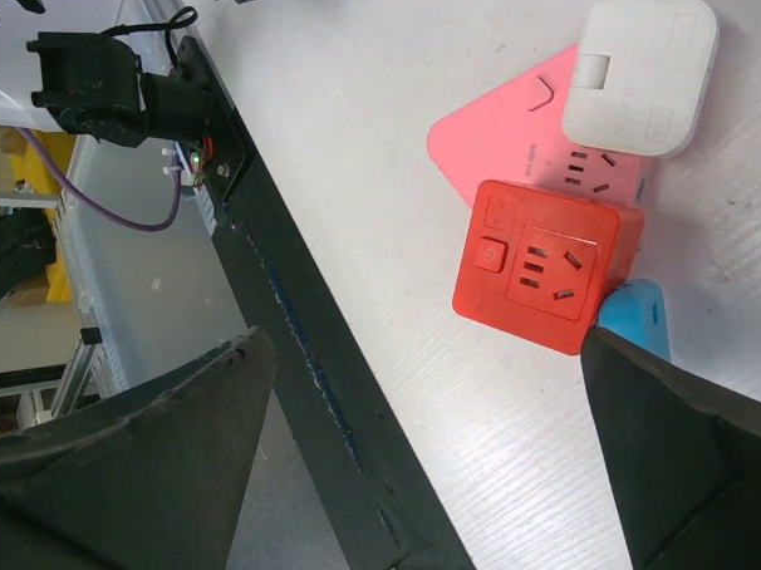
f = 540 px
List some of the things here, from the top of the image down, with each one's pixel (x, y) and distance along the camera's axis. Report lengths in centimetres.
- pink power strip: [514, 132]; 27.4 cm
- red power socket: [539, 265]; 21.3 cm
- blue plastic object: [636, 311]; 20.2 cm

